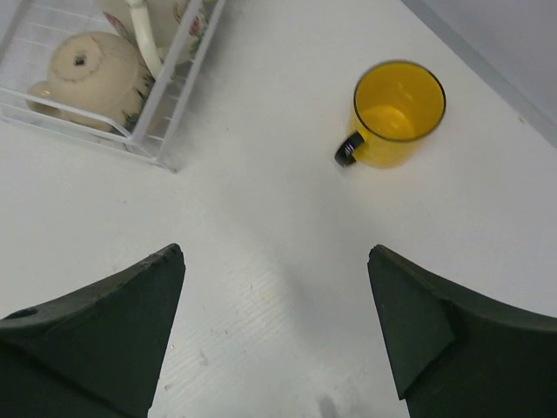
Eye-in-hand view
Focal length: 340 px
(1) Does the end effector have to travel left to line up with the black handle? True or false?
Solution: false
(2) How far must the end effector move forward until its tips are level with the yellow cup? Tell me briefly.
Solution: 0.265 m ahead.
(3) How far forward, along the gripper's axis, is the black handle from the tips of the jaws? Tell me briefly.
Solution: About 0.181 m.
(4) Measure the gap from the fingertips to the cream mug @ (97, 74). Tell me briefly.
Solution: Something like 0.267 m.
